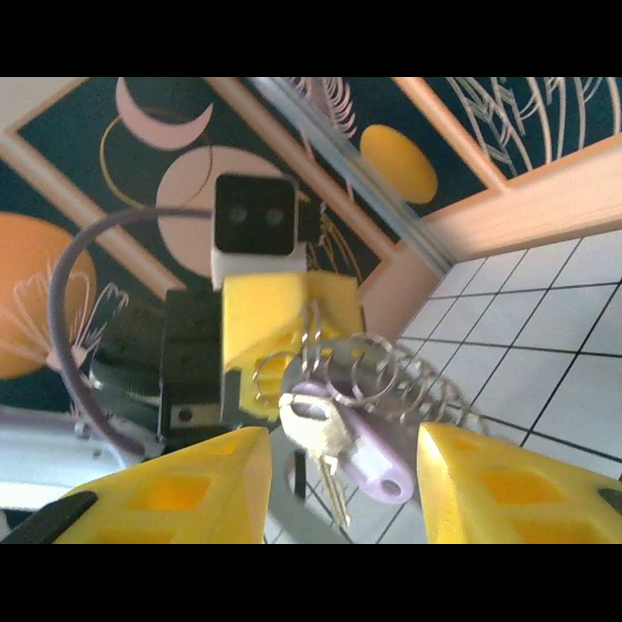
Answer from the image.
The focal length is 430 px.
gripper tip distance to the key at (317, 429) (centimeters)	4.0
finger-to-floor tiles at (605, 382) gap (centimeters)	39.1
